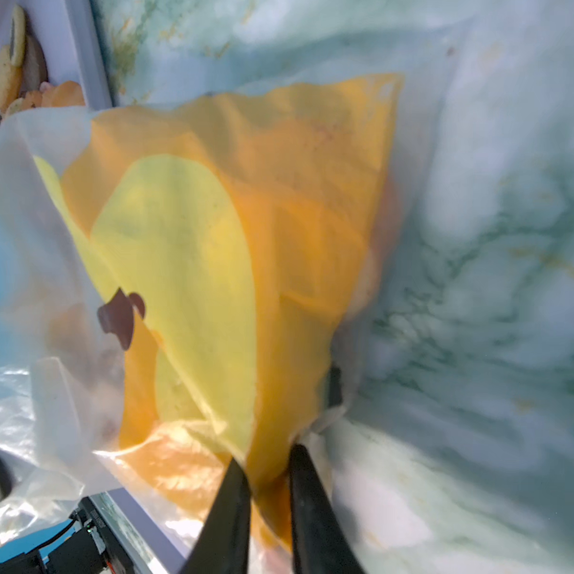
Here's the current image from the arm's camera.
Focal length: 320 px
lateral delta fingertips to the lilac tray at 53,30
11.2 cm left

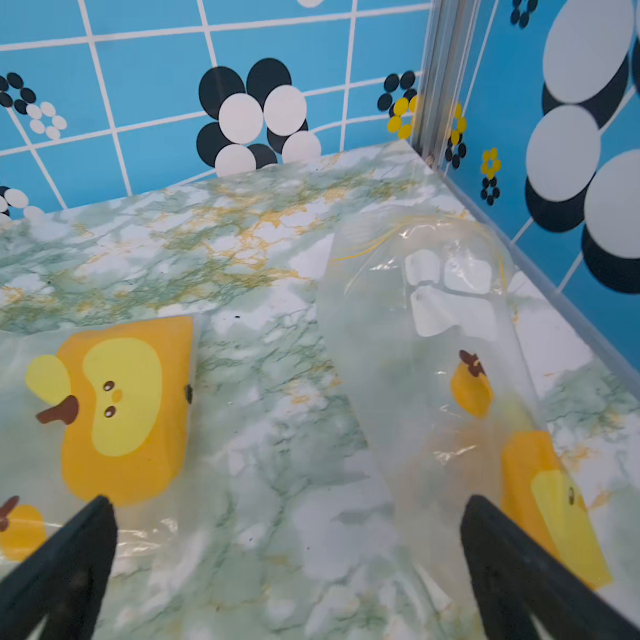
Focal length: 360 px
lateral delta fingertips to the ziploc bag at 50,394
15.5 cm left

